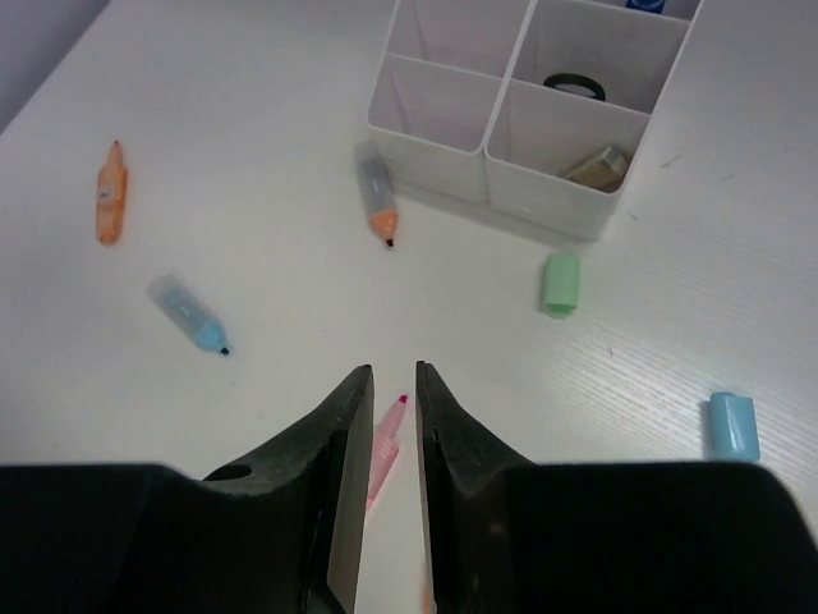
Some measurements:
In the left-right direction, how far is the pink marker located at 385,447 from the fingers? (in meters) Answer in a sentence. The lateral offset of the pink marker located at 385,447 from the gripper fingertips is 0.013 m to the left.
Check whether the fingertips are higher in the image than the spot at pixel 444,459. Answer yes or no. Yes.
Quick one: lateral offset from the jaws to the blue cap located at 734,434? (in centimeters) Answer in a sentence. The TCP must translate sideways to align with the blue cap located at 734,434, by 20.3 cm to the right.
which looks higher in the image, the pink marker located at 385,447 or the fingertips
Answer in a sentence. The fingertips are higher in the image.
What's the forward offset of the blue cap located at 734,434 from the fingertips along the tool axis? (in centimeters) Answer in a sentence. Along the tool axis, the blue cap located at 734,434 sits beyond the tool tip by 5.6 cm.
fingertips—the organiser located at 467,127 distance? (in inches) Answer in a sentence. Measured at the fingertips, my distance to the organiser located at 467,127 is 11.7 in.
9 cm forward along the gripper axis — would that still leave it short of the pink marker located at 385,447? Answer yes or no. No.
